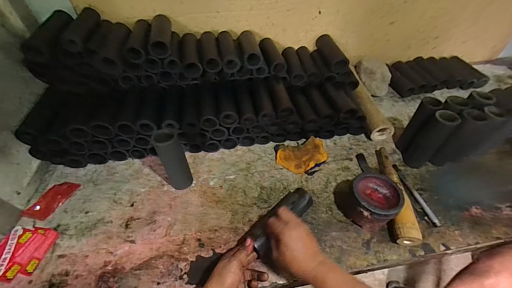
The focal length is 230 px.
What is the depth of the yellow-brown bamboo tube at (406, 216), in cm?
59.1
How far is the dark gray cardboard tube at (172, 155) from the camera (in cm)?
56.8
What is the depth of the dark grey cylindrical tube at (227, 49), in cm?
72.3
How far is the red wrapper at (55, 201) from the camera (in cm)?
59.1
